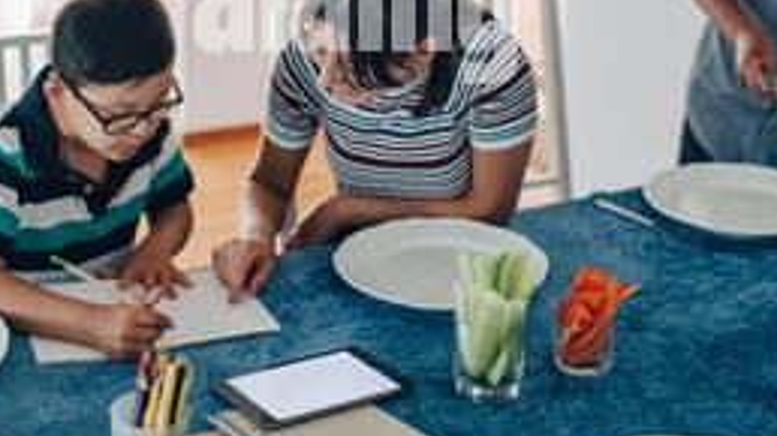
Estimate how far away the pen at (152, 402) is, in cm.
156.2
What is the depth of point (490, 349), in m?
1.78
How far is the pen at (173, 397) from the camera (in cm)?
155.7
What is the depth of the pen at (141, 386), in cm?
157.5
